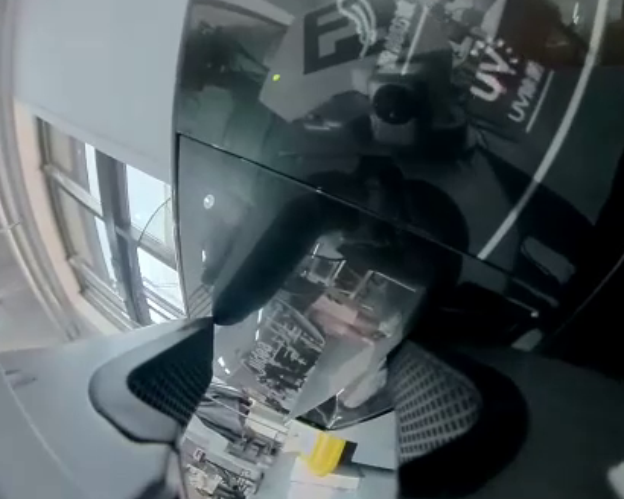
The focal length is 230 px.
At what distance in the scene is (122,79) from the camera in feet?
2.526

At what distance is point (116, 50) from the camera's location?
68.3cm

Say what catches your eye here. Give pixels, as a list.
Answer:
- glossy detergent drawer (309, 312)

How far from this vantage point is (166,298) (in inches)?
93.33

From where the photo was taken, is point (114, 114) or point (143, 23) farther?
point (114, 114)

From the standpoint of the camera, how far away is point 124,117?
0.890 m

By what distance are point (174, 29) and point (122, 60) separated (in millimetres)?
421

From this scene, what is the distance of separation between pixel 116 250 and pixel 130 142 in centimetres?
190.1

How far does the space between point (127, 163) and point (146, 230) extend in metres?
0.983

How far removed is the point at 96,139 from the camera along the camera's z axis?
102.6 cm

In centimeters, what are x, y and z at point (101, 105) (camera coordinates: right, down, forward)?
(-126.6, -80.8, 88.5)

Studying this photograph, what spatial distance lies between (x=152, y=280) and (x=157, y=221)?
0.934 m

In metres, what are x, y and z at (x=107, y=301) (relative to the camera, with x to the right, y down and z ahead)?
(-3.854, 1.155, 3.504)

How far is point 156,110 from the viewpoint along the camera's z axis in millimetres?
823

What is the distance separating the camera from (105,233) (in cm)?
217.3

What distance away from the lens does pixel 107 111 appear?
89.7 cm
